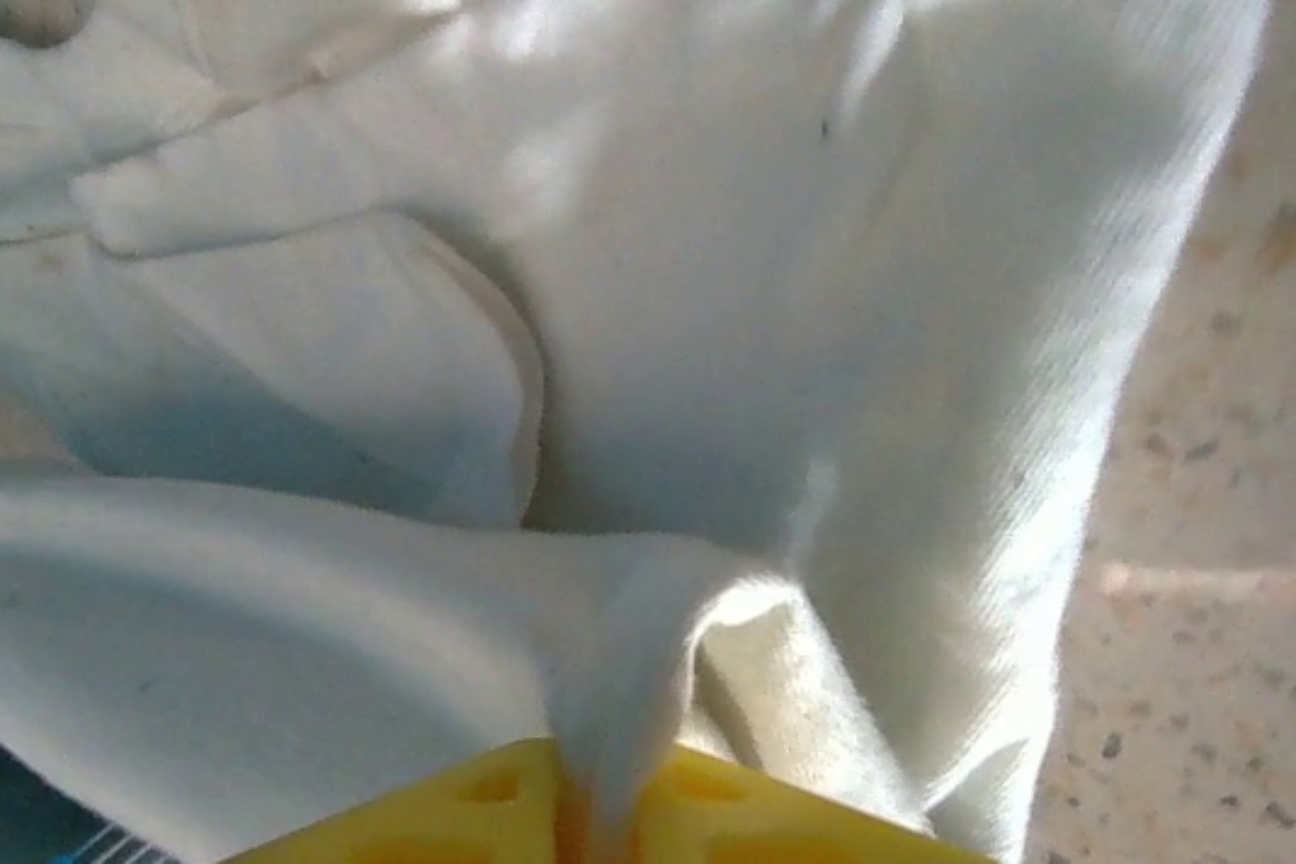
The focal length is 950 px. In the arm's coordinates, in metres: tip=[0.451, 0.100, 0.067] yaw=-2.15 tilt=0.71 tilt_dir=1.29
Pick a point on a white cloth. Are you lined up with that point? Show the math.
White cloth: at (828, 144)
Spot straight below the gripper: (712, 653)
Gap right in the image ≈ -0.007 m, ignoring height (the point only appears right of the landing spot because of the viewpoint)
Gap up in the image ≈ 0.048 m
Image right, in the arm's axes = (cos(yaw), sin(yaw)) = (cos(-2.15), sin(-2.15)) = (-0.547, -0.837)
Image up, in the arm's axes = (-sin(yaw), cos(yaw)) = (0.837, -0.547)
Move = gap right * image right + gap up * image up = -0.007 * (-0.547, -0.837) + 0.048 * (0.837, -0.547) = (0.044, -0.020) m
Target = tip + move = (0.451, 0.100) + (0.044, -0.020) = (0.495, 0.080) m
Length of the move = sqrt(0.044^2 + (-0.020)^2) = 0.048 m
Lined up (within 0.02 m)? 0.048 >= 0.02, so no
